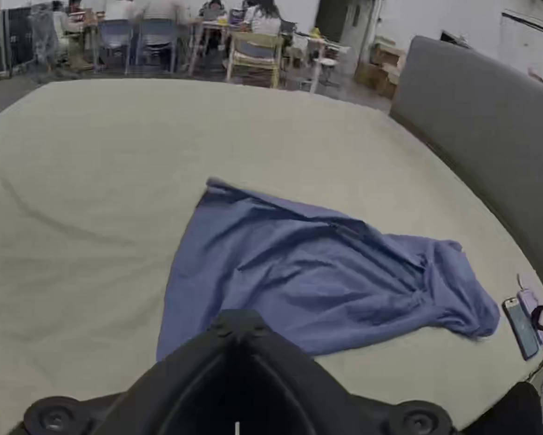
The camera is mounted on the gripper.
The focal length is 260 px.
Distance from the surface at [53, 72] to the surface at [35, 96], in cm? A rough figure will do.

307 centimeters

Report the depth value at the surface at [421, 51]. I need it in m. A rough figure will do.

1.08 meters

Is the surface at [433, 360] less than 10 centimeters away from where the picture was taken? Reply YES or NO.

NO

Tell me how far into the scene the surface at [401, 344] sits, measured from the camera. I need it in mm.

364 millimeters

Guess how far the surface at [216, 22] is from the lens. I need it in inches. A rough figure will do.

125 inches

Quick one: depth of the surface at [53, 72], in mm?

2550 millimeters

